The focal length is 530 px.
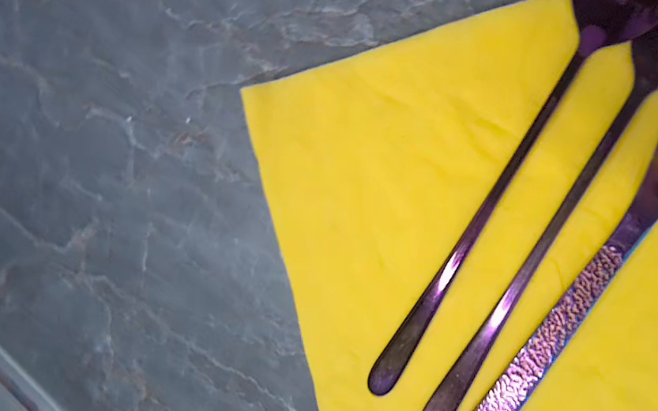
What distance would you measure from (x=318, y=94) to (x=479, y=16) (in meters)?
0.073

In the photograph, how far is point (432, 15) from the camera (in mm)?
199

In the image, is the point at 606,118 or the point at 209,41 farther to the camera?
the point at 209,41

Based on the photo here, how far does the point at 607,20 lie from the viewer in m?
0.158

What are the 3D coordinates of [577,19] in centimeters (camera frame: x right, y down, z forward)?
(8.5, -6.1, 16.7)

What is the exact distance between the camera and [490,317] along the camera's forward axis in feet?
0.652

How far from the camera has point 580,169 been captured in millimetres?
173

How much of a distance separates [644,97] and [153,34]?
0.216m

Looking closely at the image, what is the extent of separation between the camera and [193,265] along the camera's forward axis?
0.277 m

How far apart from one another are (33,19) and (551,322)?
0.282 metres

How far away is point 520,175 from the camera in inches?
7.29

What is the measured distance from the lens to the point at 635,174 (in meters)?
0.164

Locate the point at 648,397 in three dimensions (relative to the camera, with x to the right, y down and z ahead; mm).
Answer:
(114, 65, 170)

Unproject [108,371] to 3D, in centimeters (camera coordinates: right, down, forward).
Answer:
(-10.3, 7.8, 31.6)

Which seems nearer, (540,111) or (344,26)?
(540,111)

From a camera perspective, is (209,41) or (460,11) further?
(209,41)

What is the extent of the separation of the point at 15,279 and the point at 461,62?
27.0 centimetres

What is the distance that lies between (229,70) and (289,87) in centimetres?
3.5

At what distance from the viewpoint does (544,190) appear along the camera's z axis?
0.595 ft

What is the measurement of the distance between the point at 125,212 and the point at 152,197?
0.018m

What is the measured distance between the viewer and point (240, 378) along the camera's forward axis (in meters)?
0.272

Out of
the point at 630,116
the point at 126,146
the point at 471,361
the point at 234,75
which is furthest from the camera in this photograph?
the point at 126,146

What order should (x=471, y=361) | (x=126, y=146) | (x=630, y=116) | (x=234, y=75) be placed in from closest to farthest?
1. (x=630, y=116)
2. (x=471, y=361)
3. (x=234, y=75)
4. (x=126, y=146)
